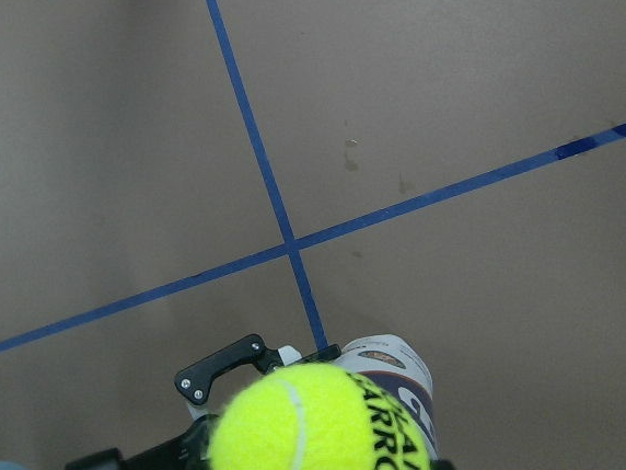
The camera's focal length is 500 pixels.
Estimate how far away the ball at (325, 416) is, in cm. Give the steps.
Real span ~ 5.2 cm
Endpoints: (221, 416), (410, 416)
Span in the image = 410 - 221 = 189 px
Depth = focal length * real span / span in the image = 500 * 5.2 / 189 = 13.8 cm
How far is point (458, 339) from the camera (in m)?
0.401
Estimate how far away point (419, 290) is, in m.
0.414
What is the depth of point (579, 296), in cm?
38.2
